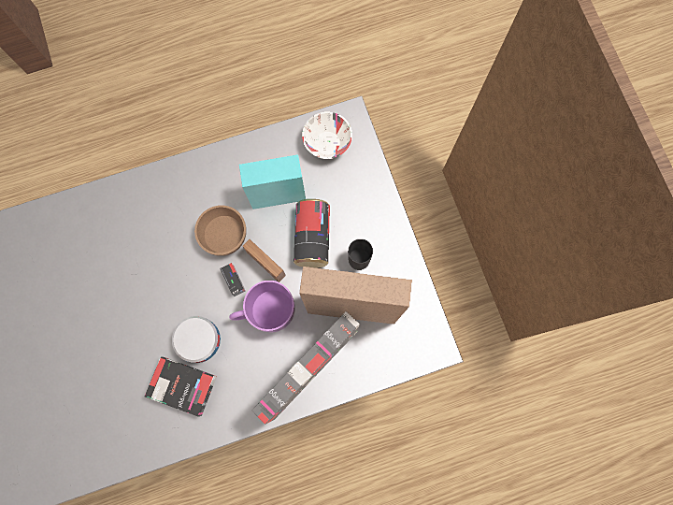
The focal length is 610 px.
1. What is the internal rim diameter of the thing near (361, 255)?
Around 4.4 cm
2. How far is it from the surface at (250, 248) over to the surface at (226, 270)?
Around 6.8 cm
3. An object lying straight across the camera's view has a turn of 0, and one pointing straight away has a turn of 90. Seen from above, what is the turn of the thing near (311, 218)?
Around 89°
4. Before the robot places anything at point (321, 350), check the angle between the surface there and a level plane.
Around 0°
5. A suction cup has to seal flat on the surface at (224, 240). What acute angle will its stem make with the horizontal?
Around 90°
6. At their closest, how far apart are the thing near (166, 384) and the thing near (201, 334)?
Around 0.8 cm
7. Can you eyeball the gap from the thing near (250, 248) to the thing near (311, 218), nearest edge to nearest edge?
Around 2.6 cm
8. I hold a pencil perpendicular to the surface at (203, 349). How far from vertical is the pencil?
Around 0°
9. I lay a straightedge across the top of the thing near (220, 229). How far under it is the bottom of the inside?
Around 3.5 cm
